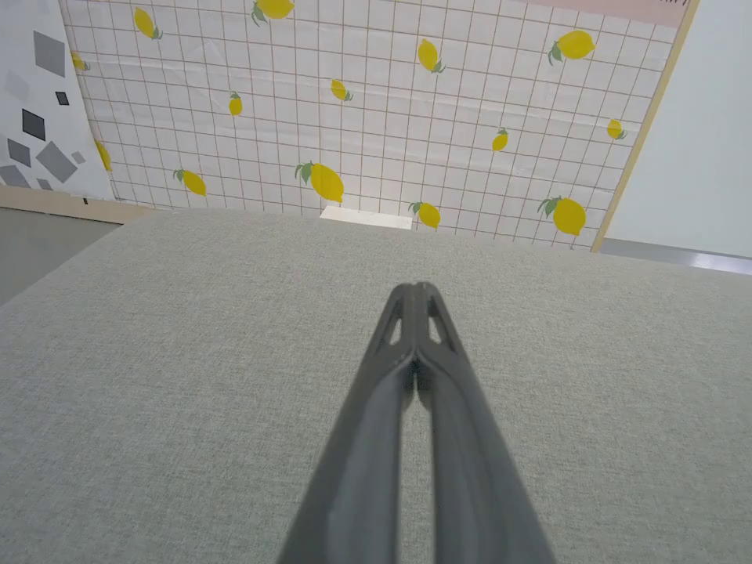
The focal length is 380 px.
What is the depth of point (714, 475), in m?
0.20
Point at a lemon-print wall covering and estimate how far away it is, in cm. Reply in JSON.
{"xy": [441, 110], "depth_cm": 82.9}
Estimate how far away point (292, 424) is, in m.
0.21
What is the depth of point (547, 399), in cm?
24.0
